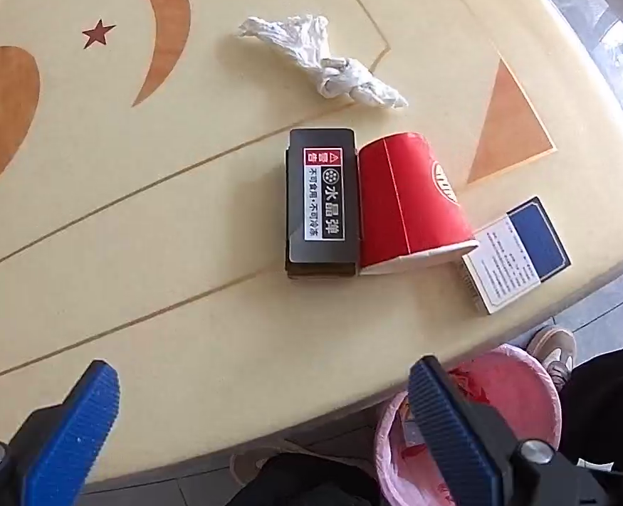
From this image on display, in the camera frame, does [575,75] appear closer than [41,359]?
No

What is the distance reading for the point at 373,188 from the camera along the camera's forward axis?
293 mm

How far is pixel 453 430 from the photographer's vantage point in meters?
0.090

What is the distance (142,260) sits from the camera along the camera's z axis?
0.330 meters

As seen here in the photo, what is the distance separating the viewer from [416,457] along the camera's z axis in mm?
683

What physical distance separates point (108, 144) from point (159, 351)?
18.5 cm

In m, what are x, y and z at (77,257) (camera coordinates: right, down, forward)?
(-0.196, 0.004, 0.331)

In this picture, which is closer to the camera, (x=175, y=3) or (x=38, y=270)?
(x=38, y=270)

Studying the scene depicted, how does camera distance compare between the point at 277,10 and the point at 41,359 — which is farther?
the point at 277,10

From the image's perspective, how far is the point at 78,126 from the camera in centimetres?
35.0

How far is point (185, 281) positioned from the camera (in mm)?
327

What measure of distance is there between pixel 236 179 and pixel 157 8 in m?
0.209

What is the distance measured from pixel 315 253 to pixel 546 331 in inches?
24.92

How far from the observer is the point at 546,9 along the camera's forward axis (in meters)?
0.364

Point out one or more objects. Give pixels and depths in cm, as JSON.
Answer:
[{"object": "bin", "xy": [538, 400], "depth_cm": 51.7}, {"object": "red paper cup", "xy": [410, 204], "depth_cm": 27.4}, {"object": "crumpled white tissue", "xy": [317, 58], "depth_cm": 33.6}, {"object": "cream table", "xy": [196, 293], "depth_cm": 32.6}, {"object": "black box", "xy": [321, 204], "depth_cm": 30.6}]

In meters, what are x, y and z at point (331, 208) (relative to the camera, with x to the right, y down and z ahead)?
(0.014, -0.031, 0.306)

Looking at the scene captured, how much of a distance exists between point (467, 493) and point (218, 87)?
1.155 feet

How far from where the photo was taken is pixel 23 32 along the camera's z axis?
0.371 metres
